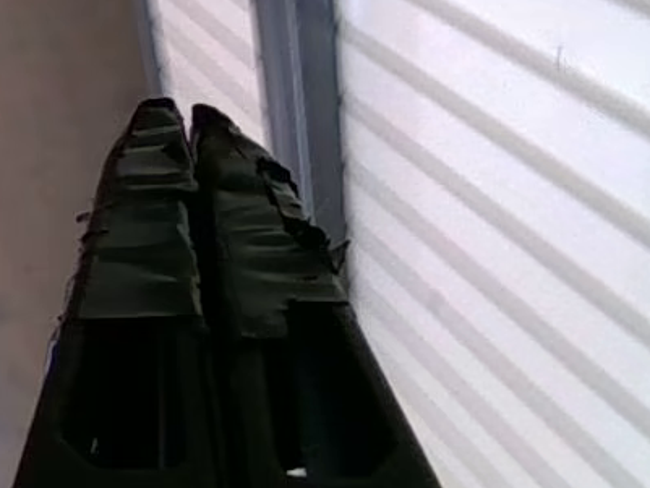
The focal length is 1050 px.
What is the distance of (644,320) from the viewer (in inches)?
8.39

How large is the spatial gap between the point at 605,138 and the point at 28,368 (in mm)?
507

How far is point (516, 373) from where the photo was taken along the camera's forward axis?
0.262 metres

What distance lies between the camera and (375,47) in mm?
257

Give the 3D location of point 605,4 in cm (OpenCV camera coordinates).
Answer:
(4.5, -4.0, 18.6)

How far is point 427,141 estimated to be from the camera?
25.4 cm

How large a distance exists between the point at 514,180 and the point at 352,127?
0.209 feet

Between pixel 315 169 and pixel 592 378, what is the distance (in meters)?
0.096

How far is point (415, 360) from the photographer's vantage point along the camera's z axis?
308 millimetres

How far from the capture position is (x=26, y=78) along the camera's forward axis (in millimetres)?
531

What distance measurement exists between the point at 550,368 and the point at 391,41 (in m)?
0.082

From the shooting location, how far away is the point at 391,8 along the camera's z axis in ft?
0.800

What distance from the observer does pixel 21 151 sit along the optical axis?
55.3 cm

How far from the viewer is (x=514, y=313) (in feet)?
0.828

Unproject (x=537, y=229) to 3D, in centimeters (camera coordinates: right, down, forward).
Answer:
(4.2, -0.3, 23.1)

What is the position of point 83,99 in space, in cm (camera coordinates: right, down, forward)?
(-13.2, -7.9, 55.5)
